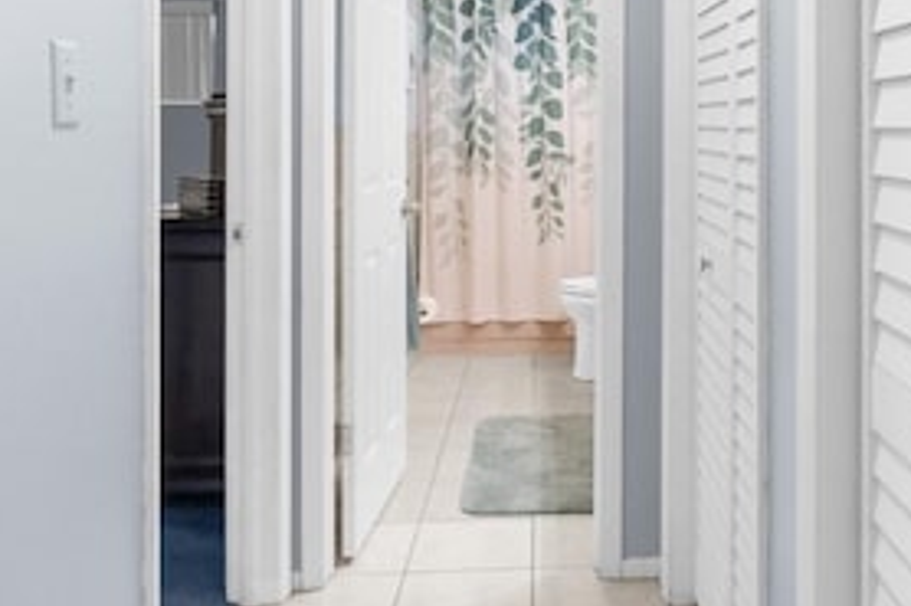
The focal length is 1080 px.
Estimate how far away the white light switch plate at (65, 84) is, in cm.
143.5
